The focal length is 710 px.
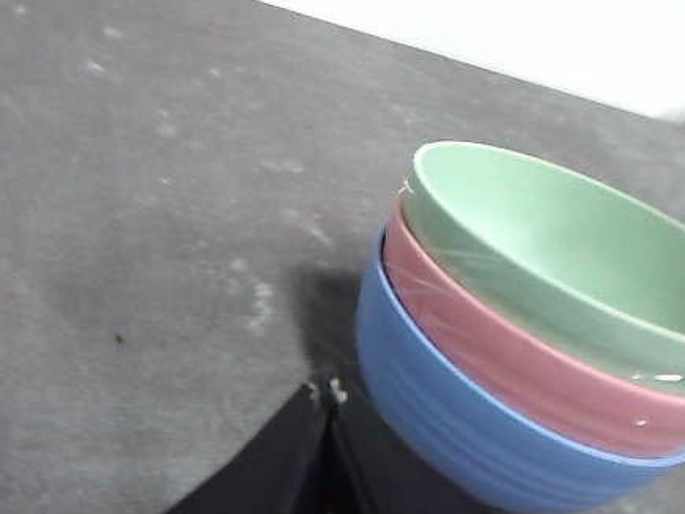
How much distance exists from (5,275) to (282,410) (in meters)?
0.23

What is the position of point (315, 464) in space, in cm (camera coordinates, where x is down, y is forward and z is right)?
(3.1, 10.7, -0.4)

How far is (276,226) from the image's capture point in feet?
1.36

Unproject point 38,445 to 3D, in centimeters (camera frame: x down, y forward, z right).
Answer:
(6.4, 24.2, -10.3)

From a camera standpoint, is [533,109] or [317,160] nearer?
[317,160]

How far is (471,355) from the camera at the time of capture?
24.4 centimetres

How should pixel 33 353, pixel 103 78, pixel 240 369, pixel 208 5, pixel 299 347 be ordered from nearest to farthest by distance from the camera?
1. pixel 33 353
2. pixel 240 369
3. pixel 299 347
4. pixel 103 78
5. pixel 208 5

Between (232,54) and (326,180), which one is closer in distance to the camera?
(326,180)

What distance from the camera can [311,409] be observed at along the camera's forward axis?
0.371 ft

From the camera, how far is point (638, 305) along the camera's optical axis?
1.102ft

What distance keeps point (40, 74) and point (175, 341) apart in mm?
238

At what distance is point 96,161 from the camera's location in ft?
1.29

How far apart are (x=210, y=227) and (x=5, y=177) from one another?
0.10m

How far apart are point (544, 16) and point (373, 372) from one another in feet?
2.42

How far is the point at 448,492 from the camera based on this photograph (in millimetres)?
88

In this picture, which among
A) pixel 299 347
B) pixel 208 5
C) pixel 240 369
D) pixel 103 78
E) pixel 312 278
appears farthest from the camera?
pixel 208 5

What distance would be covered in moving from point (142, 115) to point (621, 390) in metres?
0.34

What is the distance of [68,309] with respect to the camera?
0.30 meters

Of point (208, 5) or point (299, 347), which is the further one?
point (208, 5)

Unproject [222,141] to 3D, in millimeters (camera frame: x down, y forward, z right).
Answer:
(-77, 474, -80)

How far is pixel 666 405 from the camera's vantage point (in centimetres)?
23.4

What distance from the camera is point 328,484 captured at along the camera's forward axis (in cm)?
11.6

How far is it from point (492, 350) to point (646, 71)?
89.3 cm
